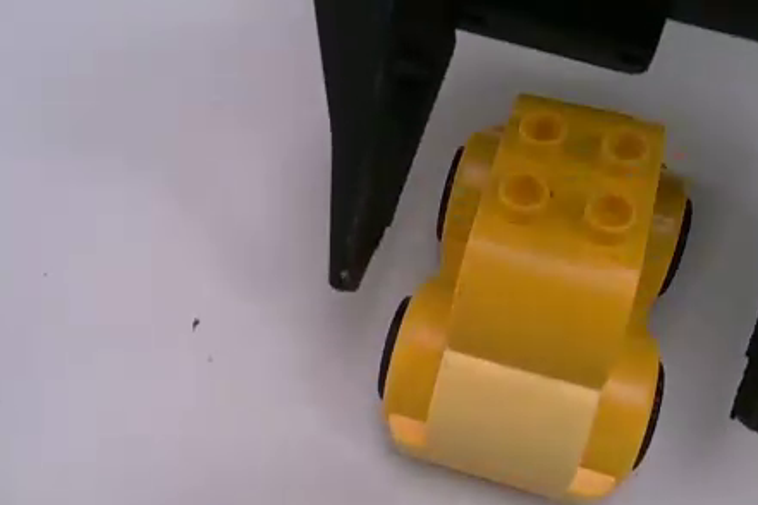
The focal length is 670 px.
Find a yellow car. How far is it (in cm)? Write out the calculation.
Location: (523, 368)
Endpoints: (491, 480), (600, 111)
Apparent size = √((600 − 491)² + (480 − 111)²) = 385 px
True size ≈ 8.3 cm
Depth = focal length × true size ÷ apparent size = 670 × 8.3 ÷ 385 = 14.4 cm
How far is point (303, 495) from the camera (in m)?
0.161
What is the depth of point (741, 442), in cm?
16.5
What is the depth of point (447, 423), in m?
0.138
